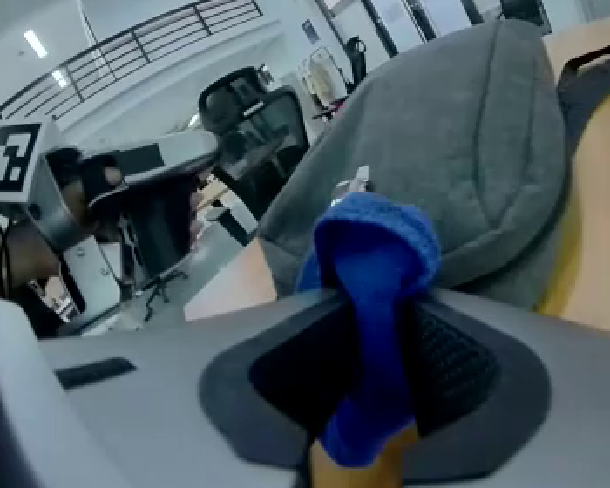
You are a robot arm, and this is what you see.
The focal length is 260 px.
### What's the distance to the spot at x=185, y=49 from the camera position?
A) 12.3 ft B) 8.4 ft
A)

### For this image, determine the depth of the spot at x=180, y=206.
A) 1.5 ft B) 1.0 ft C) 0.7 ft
C)

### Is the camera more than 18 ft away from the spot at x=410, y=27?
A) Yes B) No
B)

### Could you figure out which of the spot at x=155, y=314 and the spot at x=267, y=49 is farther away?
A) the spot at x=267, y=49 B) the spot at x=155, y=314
A)

